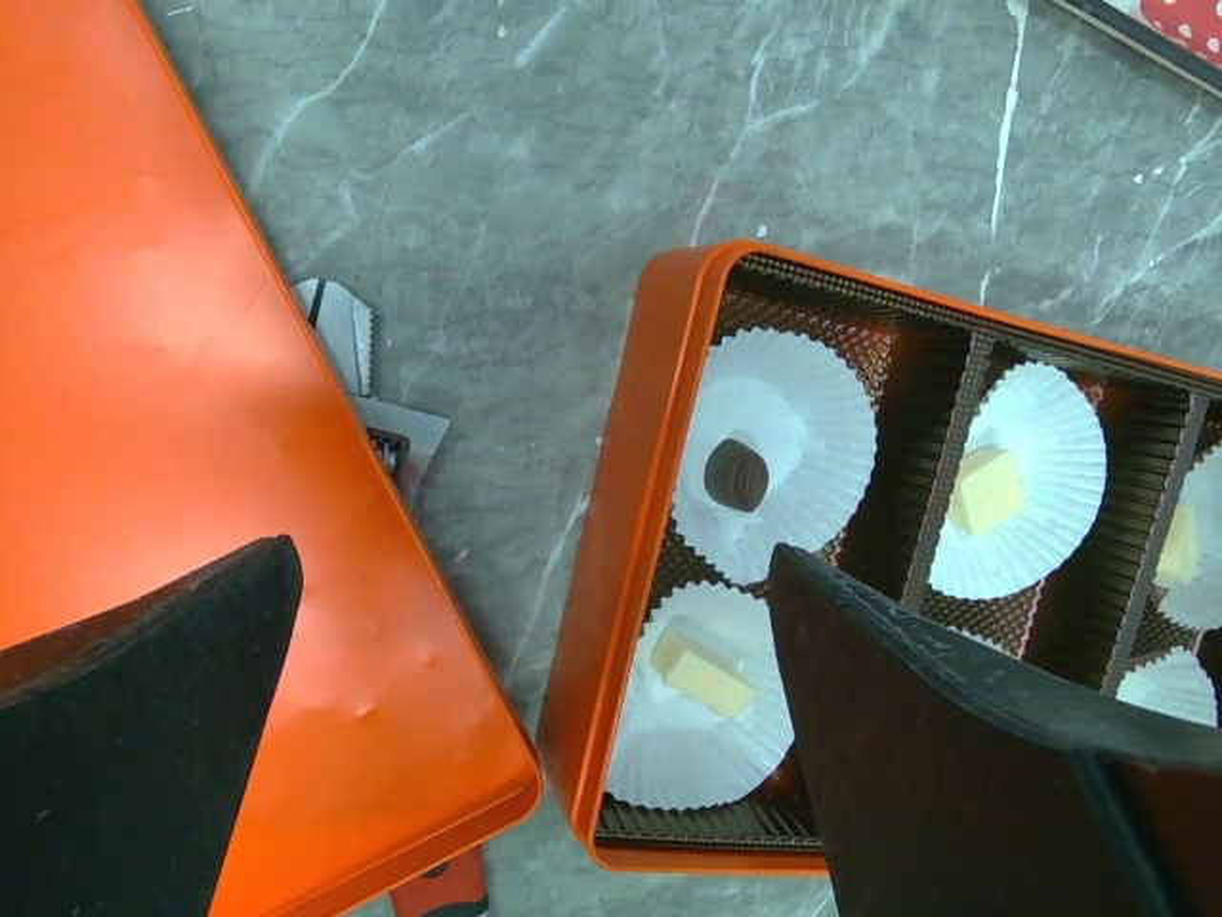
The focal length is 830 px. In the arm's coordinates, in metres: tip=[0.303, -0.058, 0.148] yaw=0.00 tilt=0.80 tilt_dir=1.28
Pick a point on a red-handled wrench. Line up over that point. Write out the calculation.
Red-handled wrench: at (365, 373)
Spot straight below the gripper: (428, 464)
Offset right in the image ≈ -0.021 m
Offset up in the image ≈ 0.031 m
Image right, in the arm's axes = (cos(yaw), sin(yaw)) = (cos(0.00), sin(0.00)) = (1.000, 0.000)
Image up, in the arm's axes = (-sin(yaw), cos(yaw)) = (0.000, 1.000)
Move = offset right × image right + offset up × image up = -0.021 × (1.000, 0.000) + 0.031 × (0.000, 1.000) = (-0.021, 0.031) m
Goal = tip + move = (0.303, -0.058) + (-0.021, 0.031) = (0.282, -0.027) m
Length of the move = √((-0.021)² + 0.031²) = 0.037 m
Lined up to begin with (within 0.02 m)? 0.037 ≥ 0.02, so no
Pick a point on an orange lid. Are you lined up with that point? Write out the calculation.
Orange lid: at (44, 383)
Spot straight below the gripper: (428, 464)
Offset right in the image ≈ -0.112 m
Offset up in the image ≈ 0.027 m
Image right, in the arm's axes = (cos(yaw), sin(yaw)) = (cos(0.00), sin(0.00)) = (1.000, 0.000)
Image up, in the arm's axes = (-sin(yaw), cos(yaw)) = (0.000, 1.000)
Move = offset right × image right + offset up × image up = -0.112 × (1.000, 0.000) + 0.027 × (0.000, 1.000) = (-0.112, 0.027) m
Goal = tip + move = (0.303, -0.058) + (-0.112, 0.027) = (0.191, -0.031) m
Length of the move = √((-0.112)² + 0.027²) = 0.115 m
Lined up (within 0.02 m)? 0.115 ≥ 0.02, so no
